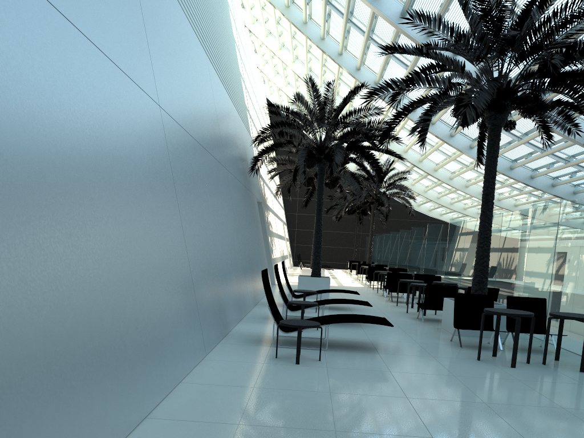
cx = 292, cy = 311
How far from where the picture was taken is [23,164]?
9.76 ft

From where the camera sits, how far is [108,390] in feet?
11.9

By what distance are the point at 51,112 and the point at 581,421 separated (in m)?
5.29

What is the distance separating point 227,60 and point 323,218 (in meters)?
25.2

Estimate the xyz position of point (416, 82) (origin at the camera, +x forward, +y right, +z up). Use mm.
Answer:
(9690, 2429, 4454)

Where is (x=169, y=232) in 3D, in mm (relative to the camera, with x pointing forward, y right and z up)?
(5886, -1448, 937)

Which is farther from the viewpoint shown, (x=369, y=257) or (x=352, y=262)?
(x=352, y=262)

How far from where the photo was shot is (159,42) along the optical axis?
22.6 ft

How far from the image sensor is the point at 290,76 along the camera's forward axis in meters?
29.6

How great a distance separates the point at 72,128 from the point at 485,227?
8.26m

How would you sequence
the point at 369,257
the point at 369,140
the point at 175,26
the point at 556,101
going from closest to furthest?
the point at 175,26 < the point at 556,101 < the point at 369,140 < the point at 369,257

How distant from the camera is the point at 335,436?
13.5 feet

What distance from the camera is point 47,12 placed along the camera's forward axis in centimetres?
360

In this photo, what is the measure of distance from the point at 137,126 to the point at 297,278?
66.0 feet

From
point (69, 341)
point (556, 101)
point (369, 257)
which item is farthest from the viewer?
point (369, 257)

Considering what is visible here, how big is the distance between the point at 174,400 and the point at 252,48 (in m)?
31.2

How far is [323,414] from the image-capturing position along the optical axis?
4.60 metres

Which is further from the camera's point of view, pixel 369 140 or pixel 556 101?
pixel 369 140

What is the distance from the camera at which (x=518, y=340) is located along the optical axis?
7034 mm

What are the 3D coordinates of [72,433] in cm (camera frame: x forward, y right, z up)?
(305, -135, -75)

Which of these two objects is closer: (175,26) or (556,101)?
(175,26)

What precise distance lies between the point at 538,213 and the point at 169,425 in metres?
8.18

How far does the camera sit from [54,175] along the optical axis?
3337 millimetres
